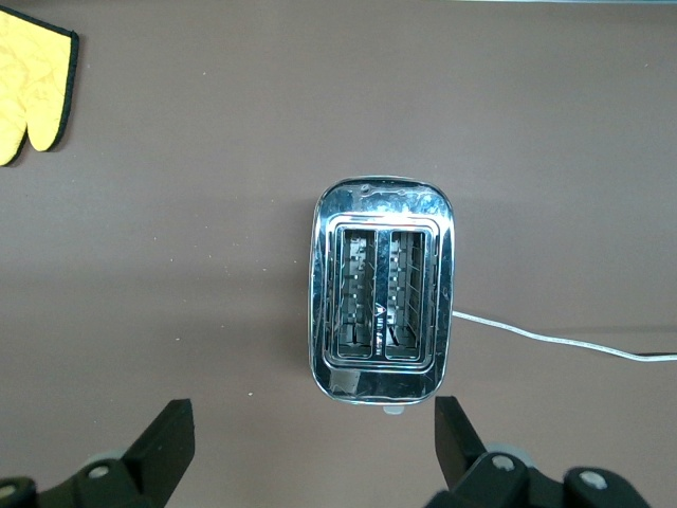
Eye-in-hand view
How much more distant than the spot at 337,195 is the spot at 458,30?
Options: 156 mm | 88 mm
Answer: 156 mm
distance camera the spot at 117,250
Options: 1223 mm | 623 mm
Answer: 623 mm
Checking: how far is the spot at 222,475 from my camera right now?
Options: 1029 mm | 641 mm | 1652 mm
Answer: 641 mm
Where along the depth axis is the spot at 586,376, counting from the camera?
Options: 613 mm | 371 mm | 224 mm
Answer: 613 mm
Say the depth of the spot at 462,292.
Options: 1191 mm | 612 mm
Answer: 612 mm
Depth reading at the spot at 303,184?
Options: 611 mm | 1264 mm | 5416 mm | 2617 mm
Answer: 611 mm
